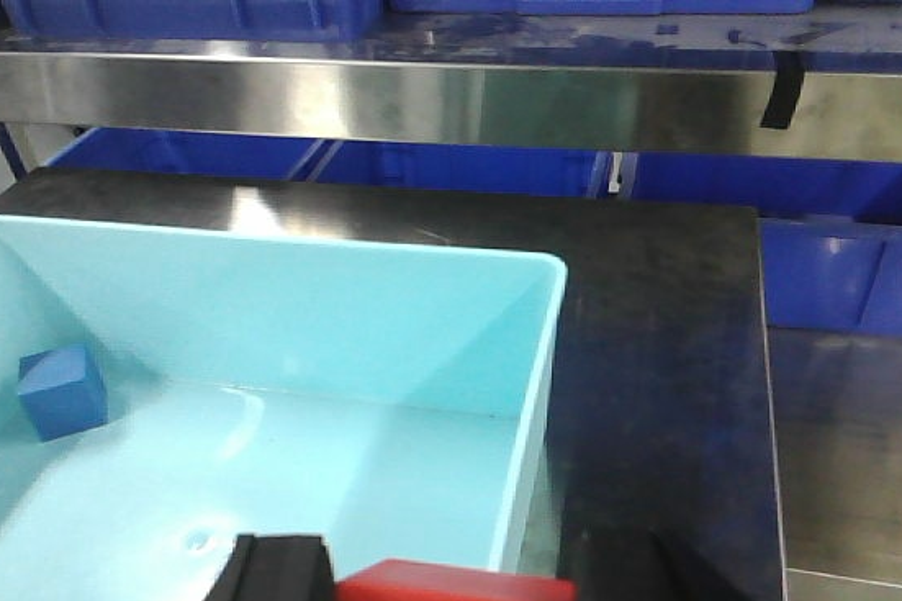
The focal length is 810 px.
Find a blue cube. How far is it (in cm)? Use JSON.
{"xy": [63, 393], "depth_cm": 43.0}
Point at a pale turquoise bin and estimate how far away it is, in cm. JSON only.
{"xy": [346, 392], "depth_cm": 45.6}
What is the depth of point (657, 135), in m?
0.56
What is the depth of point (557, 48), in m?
0.59
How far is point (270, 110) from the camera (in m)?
0.62
